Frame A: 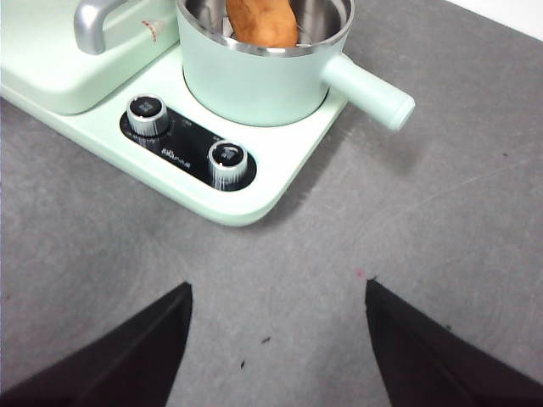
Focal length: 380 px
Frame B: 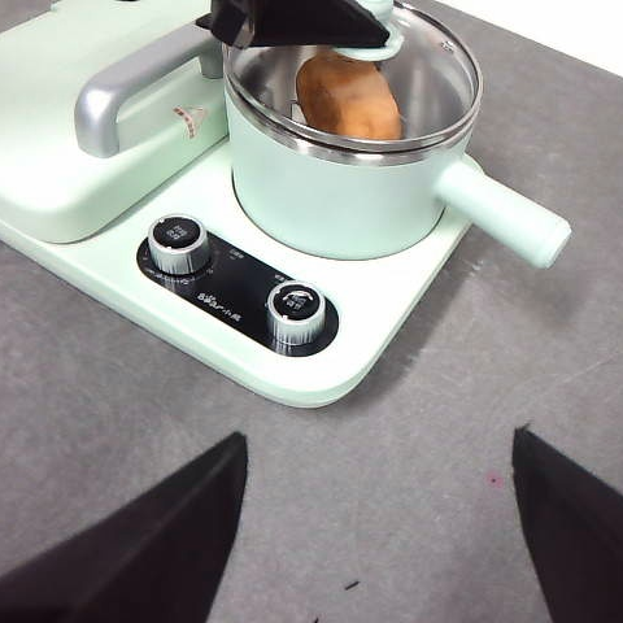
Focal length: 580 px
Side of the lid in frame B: right.
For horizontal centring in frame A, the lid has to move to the right.
